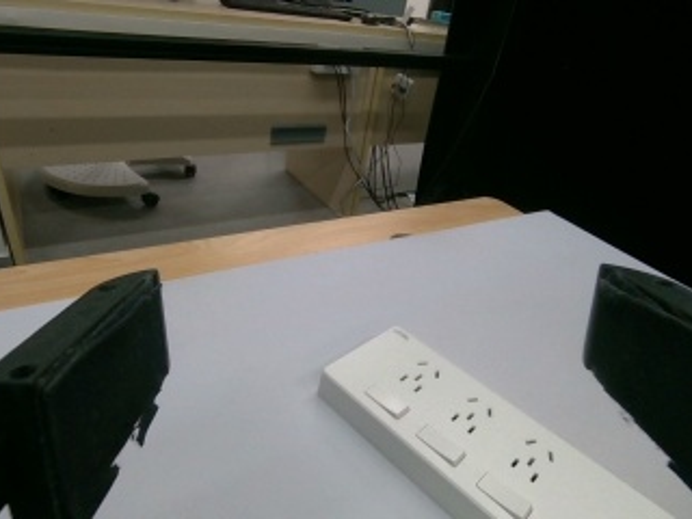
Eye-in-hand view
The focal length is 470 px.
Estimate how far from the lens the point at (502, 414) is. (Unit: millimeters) 323 millimeters.
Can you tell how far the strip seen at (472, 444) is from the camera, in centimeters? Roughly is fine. 30 centimeters.
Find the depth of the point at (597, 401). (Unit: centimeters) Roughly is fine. 38 centimeters.
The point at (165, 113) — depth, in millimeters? 1374 millimeters.
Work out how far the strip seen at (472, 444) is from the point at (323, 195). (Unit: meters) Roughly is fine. 1.85 meters.
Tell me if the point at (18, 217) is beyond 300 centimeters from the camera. No.
